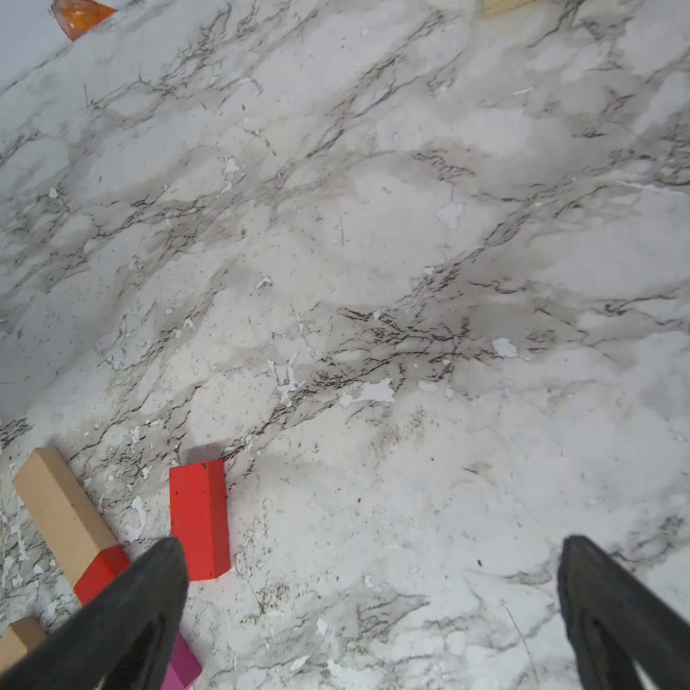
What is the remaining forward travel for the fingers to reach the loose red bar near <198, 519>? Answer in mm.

94 millimeters

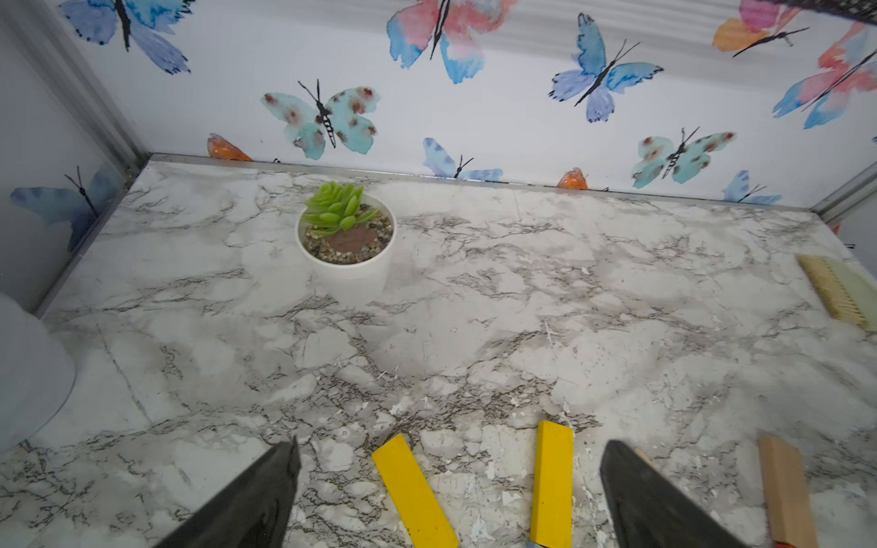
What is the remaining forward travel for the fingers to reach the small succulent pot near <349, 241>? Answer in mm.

203 millimeters

